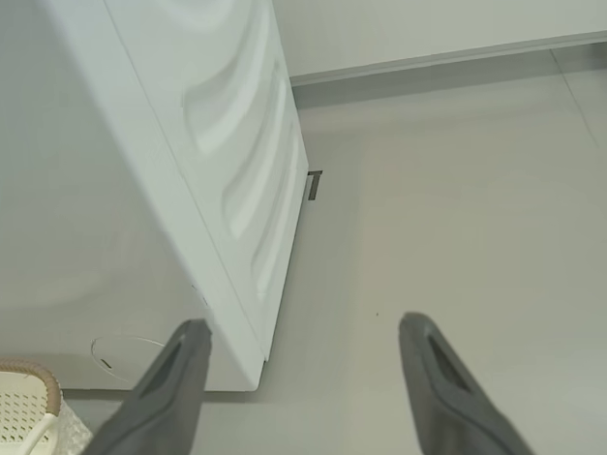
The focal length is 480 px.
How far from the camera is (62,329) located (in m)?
0.46

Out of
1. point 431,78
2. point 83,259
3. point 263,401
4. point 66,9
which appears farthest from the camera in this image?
point 431,78

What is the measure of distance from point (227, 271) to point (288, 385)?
17.1 centimetres

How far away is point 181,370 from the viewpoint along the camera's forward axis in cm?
9.0

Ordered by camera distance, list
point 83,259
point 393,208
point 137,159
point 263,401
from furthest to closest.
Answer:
point 393,208 > point 263,401 > point 83,259 > point 137,159

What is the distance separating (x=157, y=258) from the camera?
1.209ft

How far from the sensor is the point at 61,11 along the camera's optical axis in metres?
0.26

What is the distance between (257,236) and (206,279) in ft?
0.45

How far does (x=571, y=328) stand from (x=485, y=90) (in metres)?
0.55

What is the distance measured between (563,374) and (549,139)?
428 millimetres

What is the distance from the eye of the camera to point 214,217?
0.42 metres

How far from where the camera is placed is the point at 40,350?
0.50 m

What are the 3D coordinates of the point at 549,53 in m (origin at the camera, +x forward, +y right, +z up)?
(0.971, 0.484, 0.340)

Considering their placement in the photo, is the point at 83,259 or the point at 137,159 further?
the point at 83,259

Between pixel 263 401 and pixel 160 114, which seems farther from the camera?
pixel 263 401

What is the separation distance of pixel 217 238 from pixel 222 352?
11.4cm

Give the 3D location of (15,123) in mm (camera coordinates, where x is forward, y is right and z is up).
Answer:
(297, -175, 63)

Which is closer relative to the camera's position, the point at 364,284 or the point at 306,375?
the point at 306,375

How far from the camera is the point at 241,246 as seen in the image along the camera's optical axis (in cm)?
47.7

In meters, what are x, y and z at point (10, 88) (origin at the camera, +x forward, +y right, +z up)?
(0.281, -0.167, 0.079)

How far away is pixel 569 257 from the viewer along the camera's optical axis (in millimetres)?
584

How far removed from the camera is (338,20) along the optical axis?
871 mm

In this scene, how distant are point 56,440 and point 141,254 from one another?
18.0 cm
